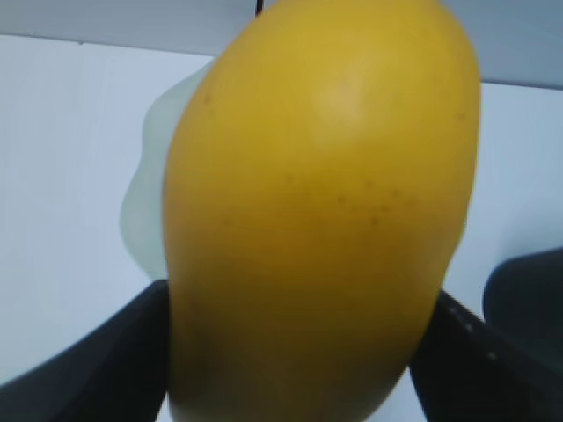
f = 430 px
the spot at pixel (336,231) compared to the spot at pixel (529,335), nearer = The spot at pixel (336,231).
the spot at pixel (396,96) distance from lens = 69 millimetres.
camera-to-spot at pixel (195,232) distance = 80 millimetres.
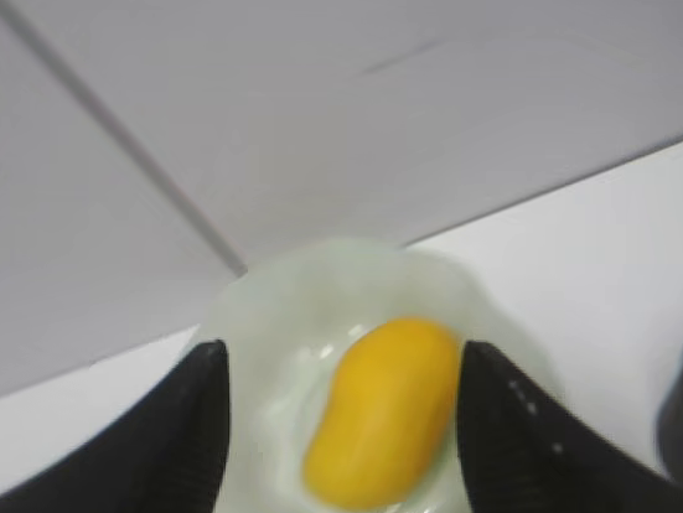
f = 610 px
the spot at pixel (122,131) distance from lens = 281 millimetres.
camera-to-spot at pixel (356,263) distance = 378 millimetres.
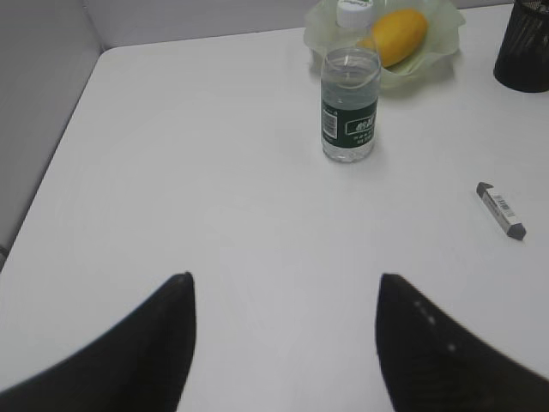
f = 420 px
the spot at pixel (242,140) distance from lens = 519 millimetres.
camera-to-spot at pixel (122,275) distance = 407 millimetres.
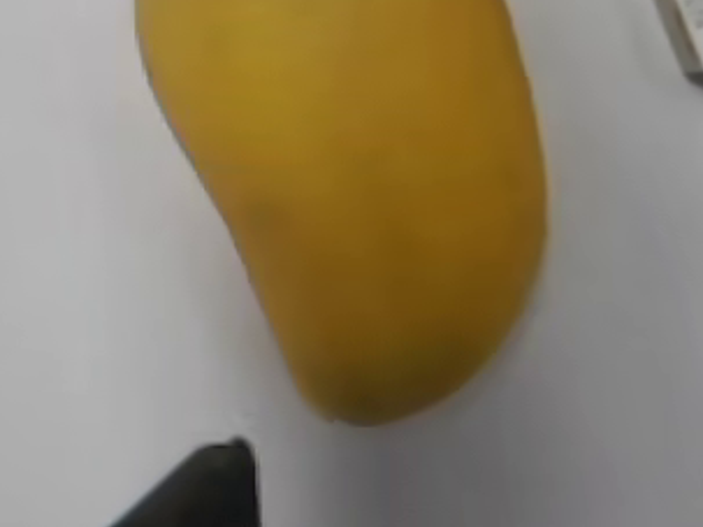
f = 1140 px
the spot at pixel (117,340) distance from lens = 243 millimetres.
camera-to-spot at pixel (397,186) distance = 188 millimetres.
